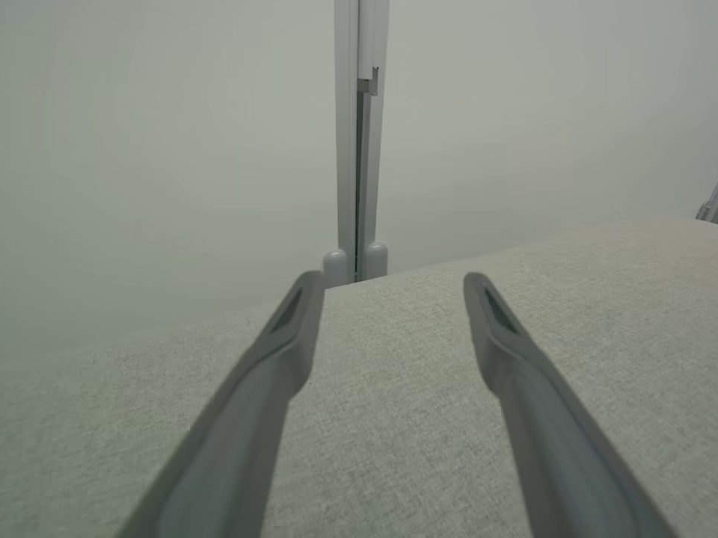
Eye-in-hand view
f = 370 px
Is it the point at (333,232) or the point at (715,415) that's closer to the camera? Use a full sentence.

In this photo, of the point at (333,232) and the point at (715,415), the one closer to the camera is the point at (715,415).

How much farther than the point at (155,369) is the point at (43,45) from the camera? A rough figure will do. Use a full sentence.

Along the depth axis, the point at (43,45) lies beyond the point at (155,369) by 13cm.

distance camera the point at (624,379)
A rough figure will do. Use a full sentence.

The camera is separated from the point at (624,379) by 19cm.

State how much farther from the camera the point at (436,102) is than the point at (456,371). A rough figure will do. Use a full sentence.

Along the depth axis, the point at (436,102) lies beyond the point at (456,371) by 31cm.

